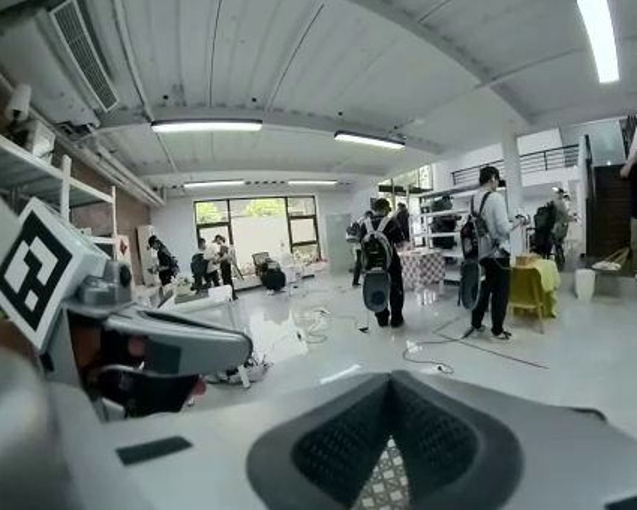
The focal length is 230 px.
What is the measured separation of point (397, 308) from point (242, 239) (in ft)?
13.578

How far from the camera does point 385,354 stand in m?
1.930

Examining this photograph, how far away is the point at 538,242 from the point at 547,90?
8.113 feet

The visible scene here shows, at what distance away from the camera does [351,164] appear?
4703mm

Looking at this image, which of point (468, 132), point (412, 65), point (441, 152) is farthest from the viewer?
point (441, 152)

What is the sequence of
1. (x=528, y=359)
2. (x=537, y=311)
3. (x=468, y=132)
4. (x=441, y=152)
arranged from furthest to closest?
(x=441, y=152) → (x=468, y=132) → (x=537, y=311) → (x=528, y=359)

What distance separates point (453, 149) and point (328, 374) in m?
4.365

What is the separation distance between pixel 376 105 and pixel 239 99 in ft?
5.594

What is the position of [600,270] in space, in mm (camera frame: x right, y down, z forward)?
(3479, 187, 1412)

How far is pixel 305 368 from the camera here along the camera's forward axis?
201.0 cm

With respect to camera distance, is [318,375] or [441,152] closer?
[318,375]

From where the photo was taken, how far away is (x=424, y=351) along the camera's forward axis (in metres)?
1.789

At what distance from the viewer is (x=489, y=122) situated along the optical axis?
99.19 inches

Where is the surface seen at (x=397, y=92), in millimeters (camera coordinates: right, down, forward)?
(824, -1980, 2267)

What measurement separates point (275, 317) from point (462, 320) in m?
2.656

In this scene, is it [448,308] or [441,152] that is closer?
[448,308]

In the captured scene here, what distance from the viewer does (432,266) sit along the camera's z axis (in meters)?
3.057

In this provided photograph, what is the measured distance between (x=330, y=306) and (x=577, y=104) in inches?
191.17

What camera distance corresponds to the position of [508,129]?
8.177 ft

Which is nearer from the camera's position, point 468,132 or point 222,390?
point 222,390

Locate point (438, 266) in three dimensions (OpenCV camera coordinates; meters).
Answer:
(1.804, 0.171, 3.093)

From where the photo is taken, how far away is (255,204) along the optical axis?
5393mm

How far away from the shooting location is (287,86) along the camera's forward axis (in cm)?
227.9
